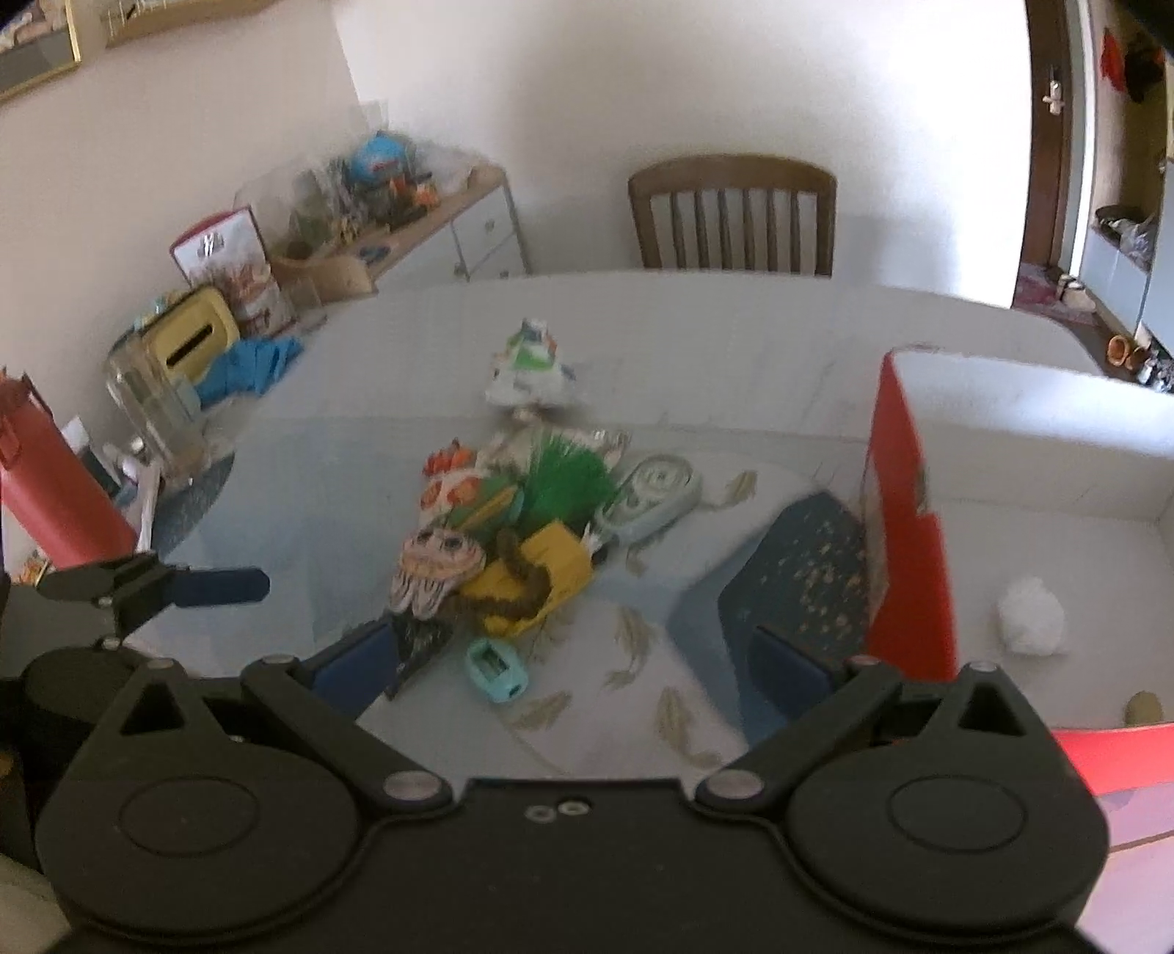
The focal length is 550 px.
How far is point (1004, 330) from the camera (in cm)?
43.2
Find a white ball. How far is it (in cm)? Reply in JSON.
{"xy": [1032, 615], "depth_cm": 21.8}
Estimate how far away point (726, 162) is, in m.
0.972
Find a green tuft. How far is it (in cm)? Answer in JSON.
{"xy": [569, 478], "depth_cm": 34.6}
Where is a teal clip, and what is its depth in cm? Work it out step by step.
Location: (496, 670)
Edge pixels: (473, 683), (518, 653)
Span in pixels = √((518 − 473)² + (683 − 653)²) = 54 px
Real span ≈ 2.9 cm
Depth = focal length × real span / span in pixels = 550 × 2.9 / 54 = 29.5 cm
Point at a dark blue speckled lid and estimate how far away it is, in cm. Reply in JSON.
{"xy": [800, 580], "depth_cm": 29.8}
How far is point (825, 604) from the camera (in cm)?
28.3
